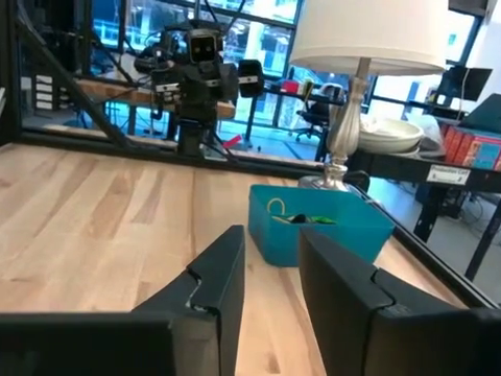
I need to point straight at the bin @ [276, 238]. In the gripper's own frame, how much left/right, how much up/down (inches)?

1.0 in right / 6.0 in down

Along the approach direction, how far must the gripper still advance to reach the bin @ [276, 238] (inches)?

10.9 in

